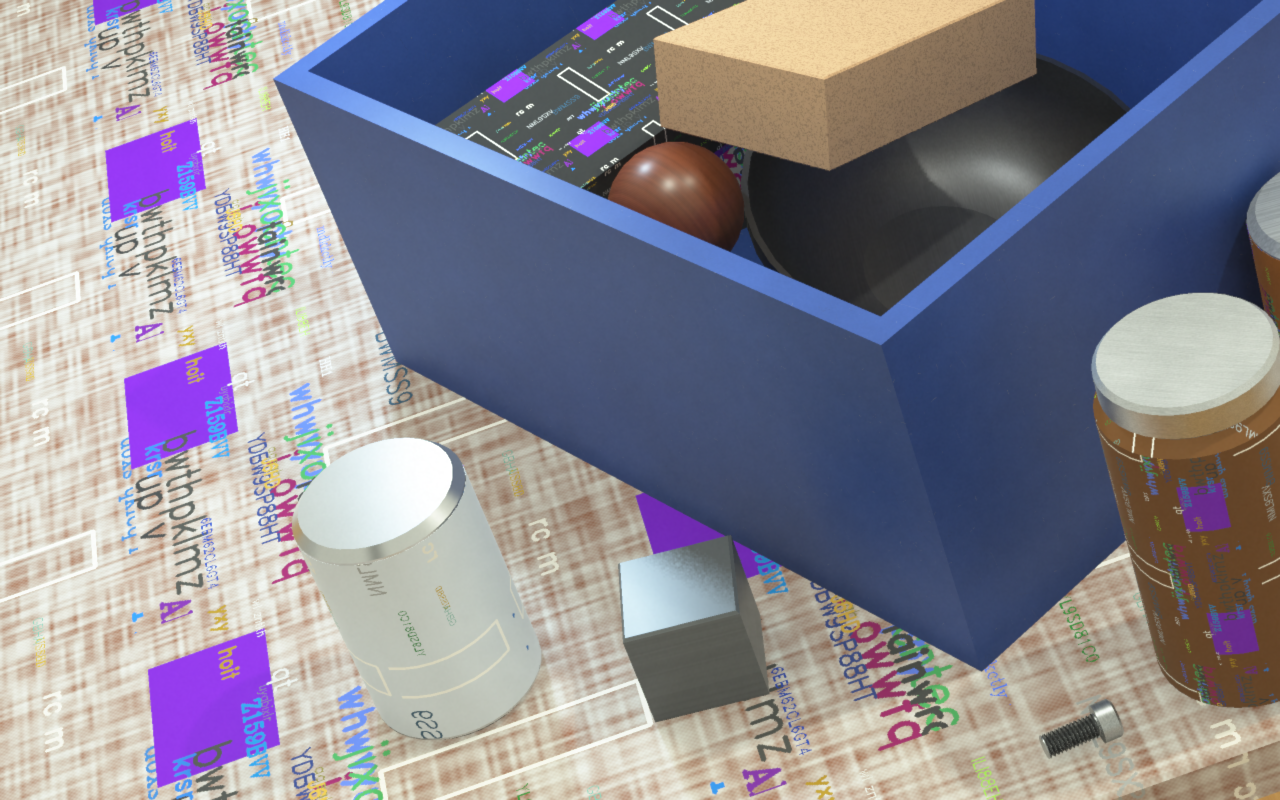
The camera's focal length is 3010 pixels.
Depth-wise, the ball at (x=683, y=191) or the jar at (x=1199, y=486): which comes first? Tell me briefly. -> Should be the jar.
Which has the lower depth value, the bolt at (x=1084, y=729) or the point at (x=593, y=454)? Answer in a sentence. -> The bolt at (x=1084, y=729) is closest.
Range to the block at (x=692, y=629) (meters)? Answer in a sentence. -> I'd say 1.20 m.
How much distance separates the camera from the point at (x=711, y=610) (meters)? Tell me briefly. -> Roughly 1.20 m.
